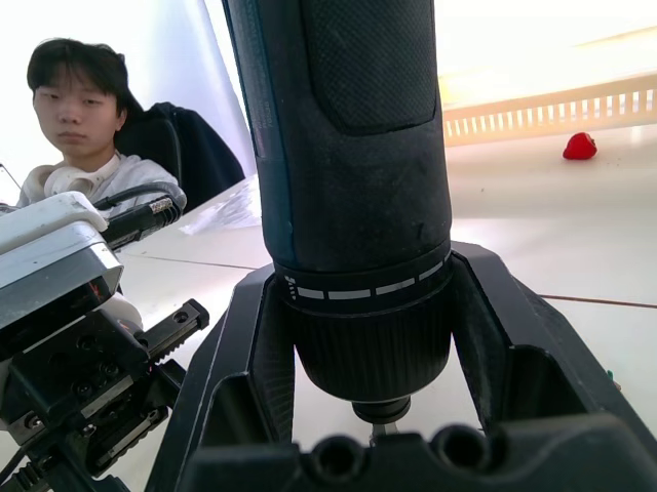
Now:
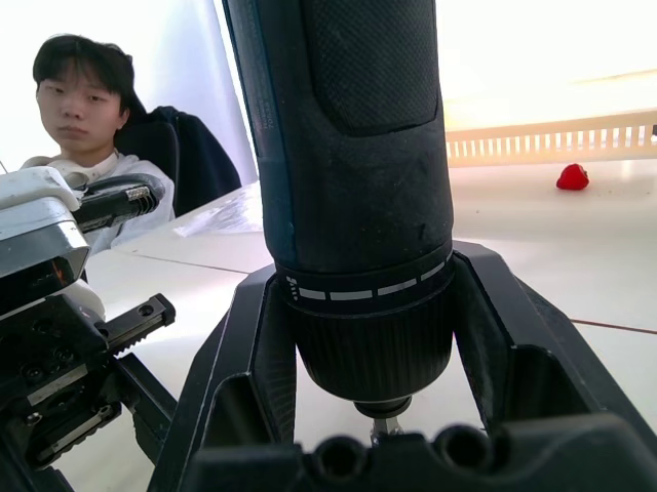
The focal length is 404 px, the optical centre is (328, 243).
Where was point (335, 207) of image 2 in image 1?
moved
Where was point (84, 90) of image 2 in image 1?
[79, 94]
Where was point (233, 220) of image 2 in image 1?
[238, 215]
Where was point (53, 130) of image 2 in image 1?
[53, 137]
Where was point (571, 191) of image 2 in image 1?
[578, 161]
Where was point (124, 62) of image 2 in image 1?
[116, 61]
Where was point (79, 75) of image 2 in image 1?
[72, 79]
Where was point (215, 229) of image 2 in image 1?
[220, 224]
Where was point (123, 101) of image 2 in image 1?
[119, 102]
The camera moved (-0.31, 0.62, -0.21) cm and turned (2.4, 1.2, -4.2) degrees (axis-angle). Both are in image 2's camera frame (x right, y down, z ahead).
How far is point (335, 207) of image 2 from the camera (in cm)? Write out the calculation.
Same point in image 1: it moved, so can't triangulate
Estimated depth ≈ 6.6 cm
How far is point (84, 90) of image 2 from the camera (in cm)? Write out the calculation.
Same point in image 1: (79, 94)
Lens distortion: small
With the camera's turn undone = (79, 94) rotated by (-2.4, -1.2, 4.2) degrees = (82, 93)
Shift in y = 93 − 90 = 3 px, too small to triangulate
Estimated depth ≈ 92.9 cm
